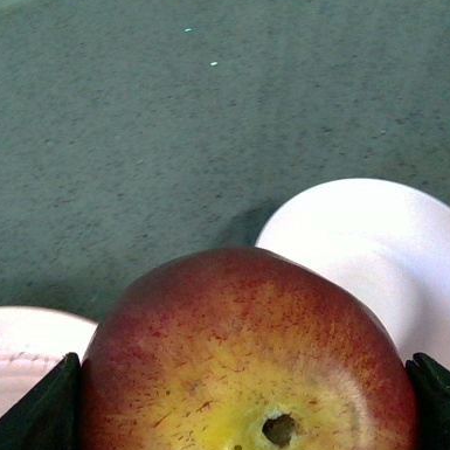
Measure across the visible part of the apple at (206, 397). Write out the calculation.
Actual size ~ 6.3 cm
Opposite edges: (82, 397), (414, 397)
Size in the image = 414 - 82 = 332 px
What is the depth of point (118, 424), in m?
0.082
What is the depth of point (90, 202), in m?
0.302
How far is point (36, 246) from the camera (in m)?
0.289
